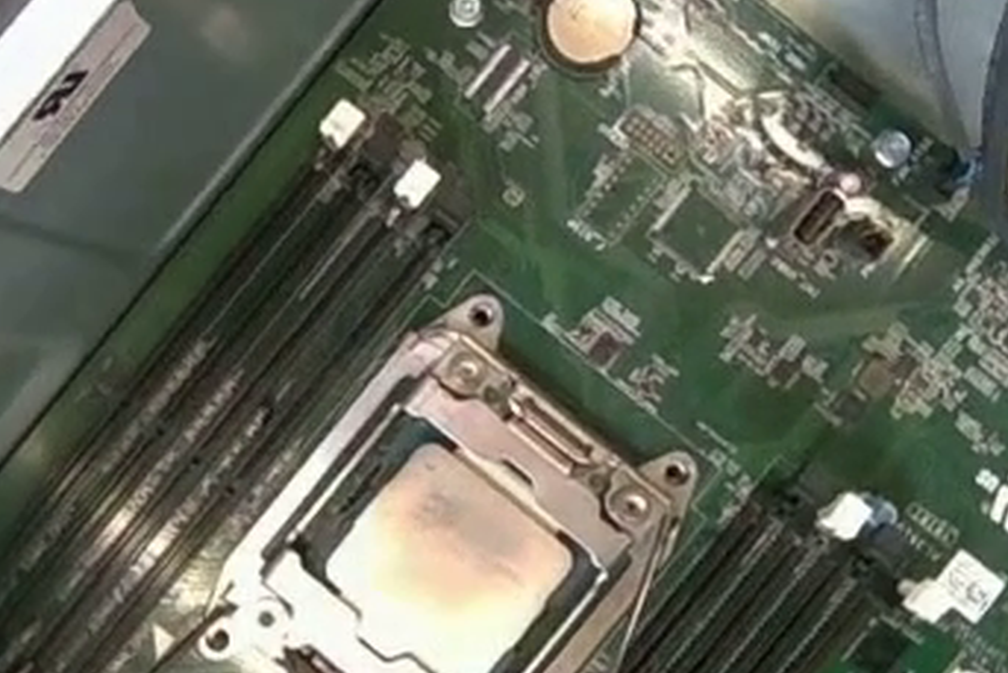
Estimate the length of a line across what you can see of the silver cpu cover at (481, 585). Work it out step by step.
Real size ≈ 7.8 cm
Opposite edges: (312, 447), (583, 668)
Size in pixels = sqrt((583 - 312)^2 + (668 - 447)^2) = 350 px
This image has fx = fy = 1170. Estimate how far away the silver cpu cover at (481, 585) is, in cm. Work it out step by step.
Depth = focal length * real size / size in pixels = 1170 * 7.8 / 350 = 26.1 cm
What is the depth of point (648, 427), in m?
0.261
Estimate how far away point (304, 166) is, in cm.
26.1
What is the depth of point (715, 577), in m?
0.256
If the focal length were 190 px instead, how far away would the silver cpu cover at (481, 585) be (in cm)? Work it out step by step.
Depth = focal length * real size / size in pixels = 190 * 7.8 / 350 = 4.2 cm
